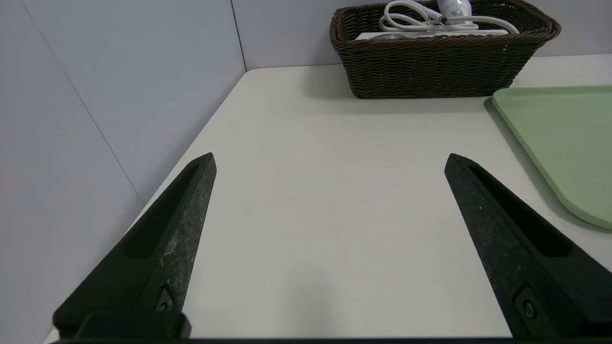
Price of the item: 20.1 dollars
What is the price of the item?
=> The item's price is 20.1 dollars.
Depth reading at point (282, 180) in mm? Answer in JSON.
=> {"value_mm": 362}
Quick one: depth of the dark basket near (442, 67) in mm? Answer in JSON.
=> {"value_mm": 429}
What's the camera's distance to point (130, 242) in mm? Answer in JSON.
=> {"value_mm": 76}
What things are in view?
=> A dark brown basket holding a white cord, a pale green tray or board, a white table, grey wall panels and two black gripper fingers are in view.
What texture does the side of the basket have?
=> A woven, wicker-like texture
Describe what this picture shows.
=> A gripper with two black fingers is held over a mostly empty white table, with a basket at the back and a flat green item on the right.
